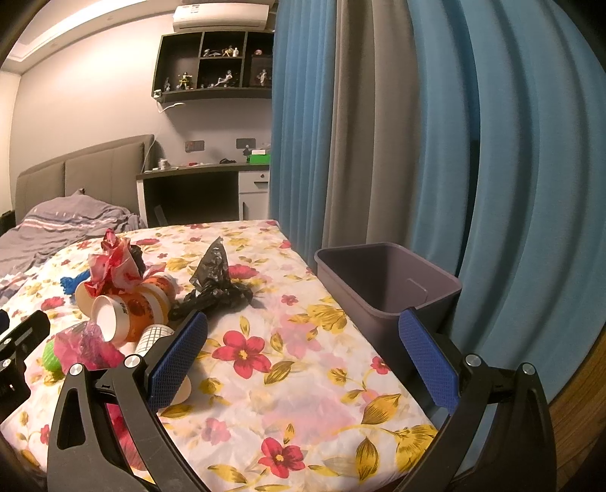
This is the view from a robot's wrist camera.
the spot at pixel (445, 306) distance to camera = 352 millimeters
farther from viewpoint the black bag at pixel (216, 280) vs the grey bin at pixel (383, 284) = the grey bin
range to the spot at pixel (346, 351) = 283 millimeters
depth at the spot at pixel (235, 130) = 1858 millimeters
the black bag at pixel (216, 280) to the grey bin at pixel (383, 284) dist = 414 millimeters
the spot at pixel (250, 82) distance to camera = 1539 millimeters
